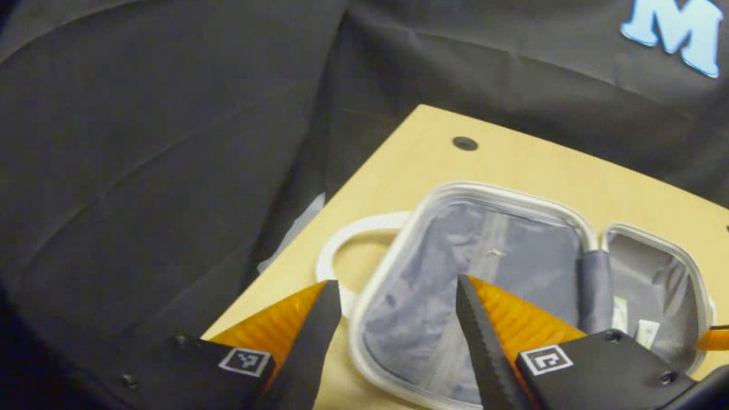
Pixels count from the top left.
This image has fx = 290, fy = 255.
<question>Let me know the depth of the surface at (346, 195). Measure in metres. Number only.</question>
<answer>0.453</answer>
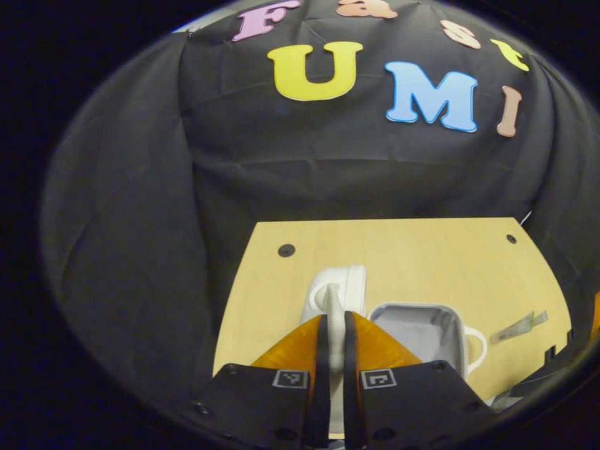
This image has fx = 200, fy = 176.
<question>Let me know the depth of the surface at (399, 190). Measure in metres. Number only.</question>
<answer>0.782</answer>
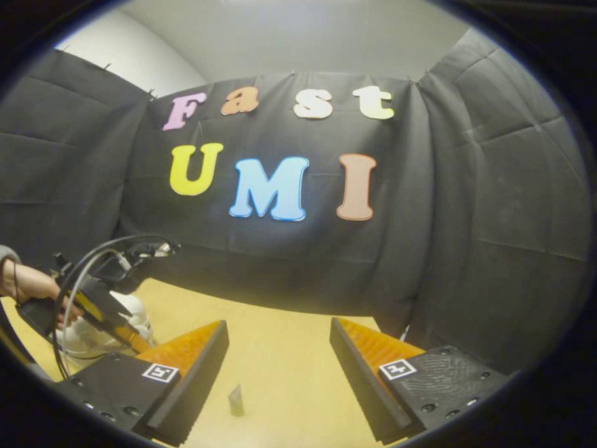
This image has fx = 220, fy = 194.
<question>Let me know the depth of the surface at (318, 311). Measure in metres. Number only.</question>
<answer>0.766</answer>
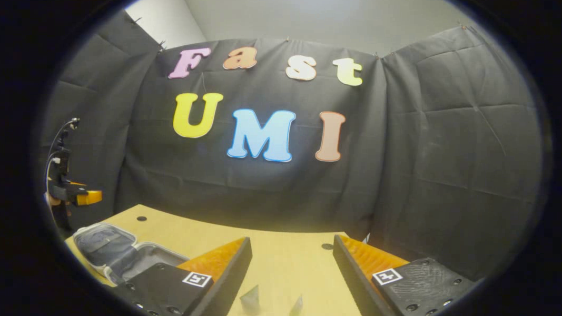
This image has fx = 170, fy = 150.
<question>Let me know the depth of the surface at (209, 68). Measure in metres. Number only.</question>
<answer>0.825</answer>
